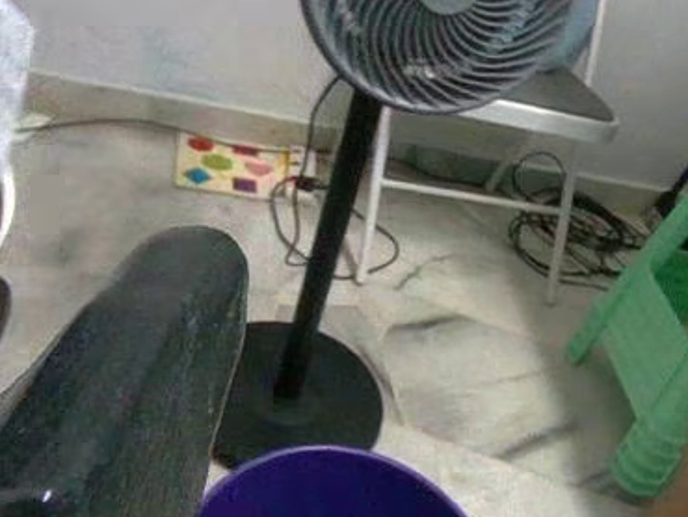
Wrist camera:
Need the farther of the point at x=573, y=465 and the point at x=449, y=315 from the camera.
point at x=449, y=315
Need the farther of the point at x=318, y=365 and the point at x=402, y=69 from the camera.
point at x=318, y=365
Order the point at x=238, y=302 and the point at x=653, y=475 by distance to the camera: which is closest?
point at x=238, y=302
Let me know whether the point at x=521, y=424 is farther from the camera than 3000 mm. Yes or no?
no
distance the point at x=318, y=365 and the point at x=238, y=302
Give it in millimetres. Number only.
1066
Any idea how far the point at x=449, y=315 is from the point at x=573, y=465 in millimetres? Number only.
340
